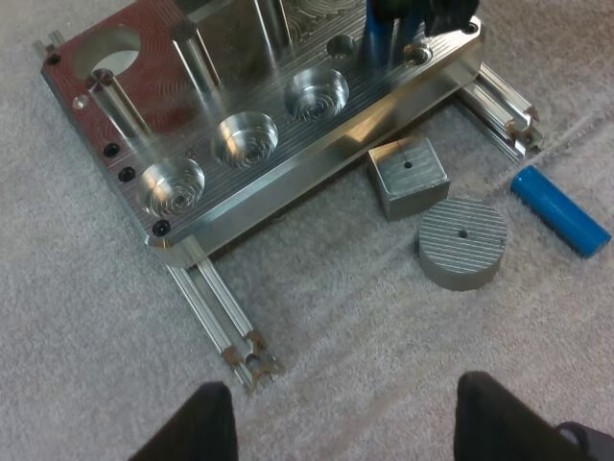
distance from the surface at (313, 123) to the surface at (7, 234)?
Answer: Roughly 23.4 centimetres in a straight line.
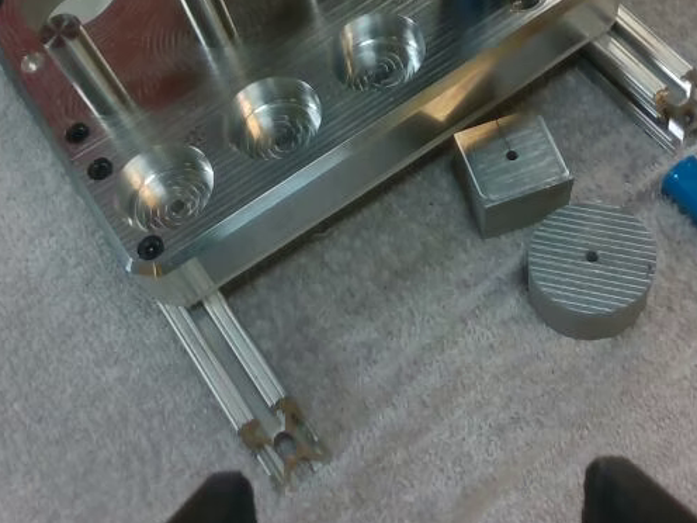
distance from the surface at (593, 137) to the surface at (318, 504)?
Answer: Roughly 20.3 centimetres in a straight line.
